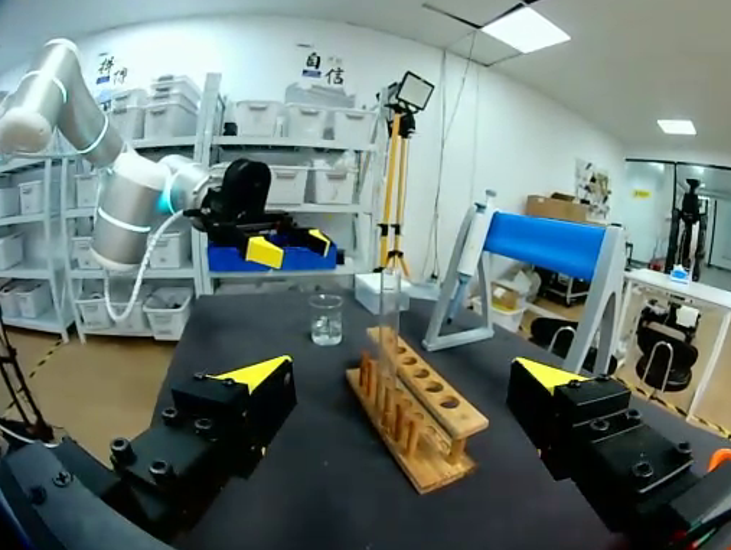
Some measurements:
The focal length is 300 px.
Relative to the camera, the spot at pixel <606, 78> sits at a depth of 1.98 m.
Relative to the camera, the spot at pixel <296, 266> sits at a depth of 1.91 m.
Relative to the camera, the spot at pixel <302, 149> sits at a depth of 2.16 m.
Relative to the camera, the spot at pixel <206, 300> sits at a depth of 0.73 m.
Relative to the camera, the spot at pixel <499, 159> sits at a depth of 2.93 m.
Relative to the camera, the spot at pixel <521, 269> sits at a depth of 3.09 m.
